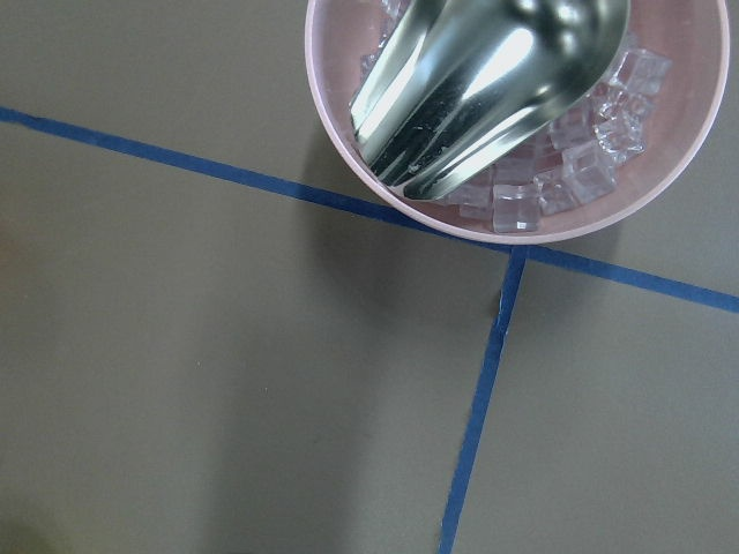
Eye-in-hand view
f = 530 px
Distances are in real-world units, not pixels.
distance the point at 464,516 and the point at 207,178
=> 27.1 cm
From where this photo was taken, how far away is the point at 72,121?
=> 35.9 cm
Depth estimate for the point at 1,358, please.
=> 34.8 cm
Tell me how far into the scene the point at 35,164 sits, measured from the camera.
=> 35.7 cm
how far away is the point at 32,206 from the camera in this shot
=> 35.5 cm
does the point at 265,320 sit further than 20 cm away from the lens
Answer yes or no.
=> yes
